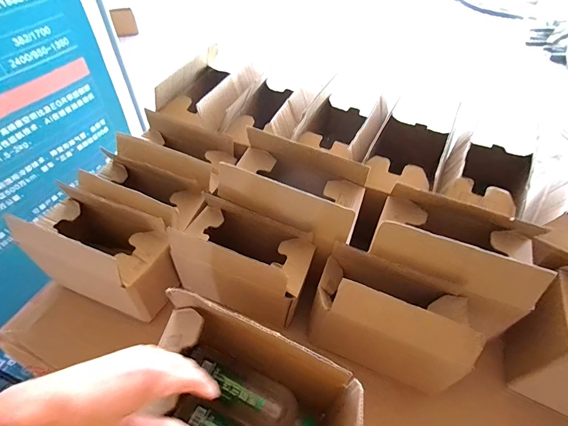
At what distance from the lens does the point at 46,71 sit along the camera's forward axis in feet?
2.34

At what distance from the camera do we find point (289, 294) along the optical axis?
1.570ft

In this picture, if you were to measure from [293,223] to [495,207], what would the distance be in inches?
13.11

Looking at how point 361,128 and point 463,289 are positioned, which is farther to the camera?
point 361,128

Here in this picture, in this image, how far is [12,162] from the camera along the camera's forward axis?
729 millimetres

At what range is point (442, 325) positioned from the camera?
0.43 m

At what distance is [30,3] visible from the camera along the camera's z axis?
2.080ft

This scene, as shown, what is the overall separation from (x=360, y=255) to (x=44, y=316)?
52.3 cm

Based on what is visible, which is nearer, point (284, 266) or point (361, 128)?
point (284, 266)

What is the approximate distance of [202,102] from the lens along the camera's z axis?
1.973 ft

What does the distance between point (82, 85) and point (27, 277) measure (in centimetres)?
51.3

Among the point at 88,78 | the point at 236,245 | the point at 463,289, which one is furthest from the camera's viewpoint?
the point at 88,78

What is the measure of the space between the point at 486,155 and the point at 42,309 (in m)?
0.84

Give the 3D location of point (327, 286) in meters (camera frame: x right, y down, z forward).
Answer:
(0.065, 0.111, 0.507)

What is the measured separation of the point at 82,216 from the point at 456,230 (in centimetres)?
58.4

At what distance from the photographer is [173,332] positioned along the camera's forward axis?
1.308ft

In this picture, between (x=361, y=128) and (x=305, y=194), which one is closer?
(x=305, y=194)

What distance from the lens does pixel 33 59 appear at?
2.237ft

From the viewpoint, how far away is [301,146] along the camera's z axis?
57.9cm

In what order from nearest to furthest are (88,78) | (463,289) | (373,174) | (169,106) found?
1. (463,289)
2. (373,174)
3. (169,106)
4. (88,78)

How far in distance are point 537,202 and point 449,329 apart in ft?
1.01

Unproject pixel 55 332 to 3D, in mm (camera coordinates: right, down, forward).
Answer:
(-380, 199, 559)

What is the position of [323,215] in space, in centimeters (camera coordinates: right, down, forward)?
(5.7, 0.4, 49.0)
